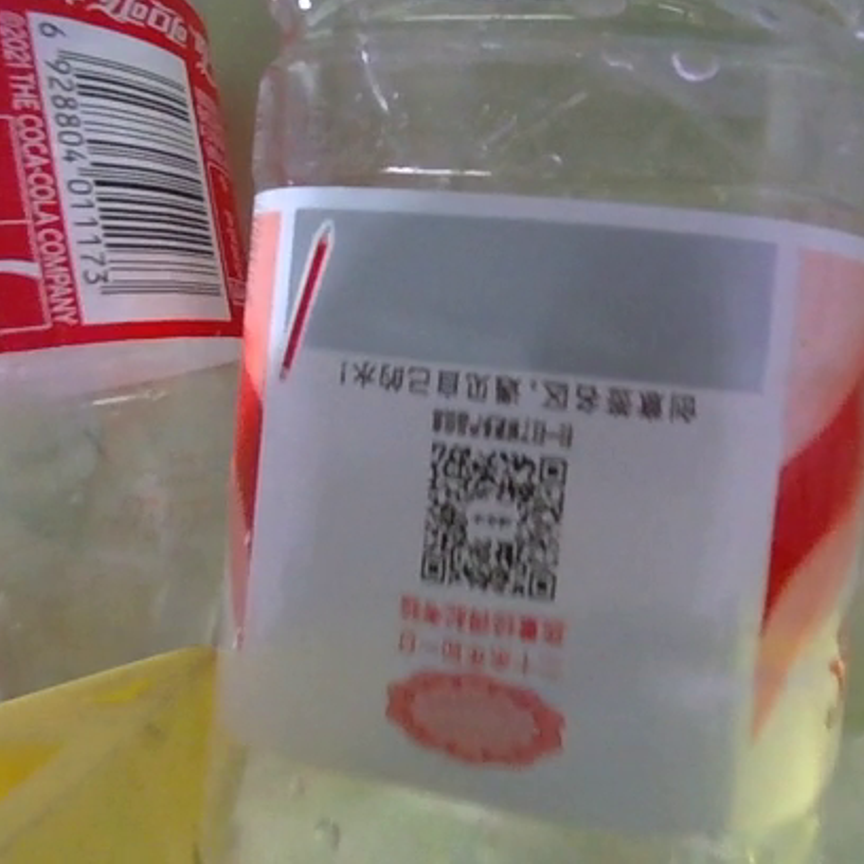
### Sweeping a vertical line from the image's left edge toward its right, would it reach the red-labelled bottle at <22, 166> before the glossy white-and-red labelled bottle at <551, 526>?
Yes.

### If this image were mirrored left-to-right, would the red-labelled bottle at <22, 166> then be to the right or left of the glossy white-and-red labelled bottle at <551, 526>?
Right.

